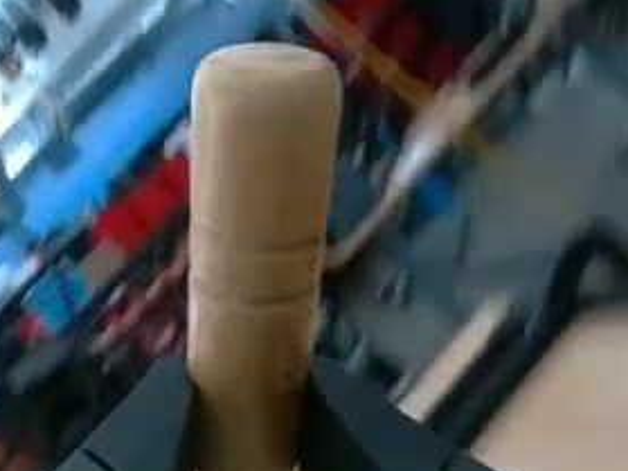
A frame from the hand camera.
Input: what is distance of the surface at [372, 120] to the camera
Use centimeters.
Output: 326.8 centimeters
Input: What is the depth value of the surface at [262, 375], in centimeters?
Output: 8.8 centimeters
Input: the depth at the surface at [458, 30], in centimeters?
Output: 410.6 centimeters
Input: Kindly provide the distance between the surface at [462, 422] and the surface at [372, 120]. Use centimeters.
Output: 265.8 centimeters
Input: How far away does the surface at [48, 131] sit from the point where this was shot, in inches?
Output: 162.5 inches
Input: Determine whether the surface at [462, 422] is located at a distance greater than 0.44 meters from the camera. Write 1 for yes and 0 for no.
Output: 1
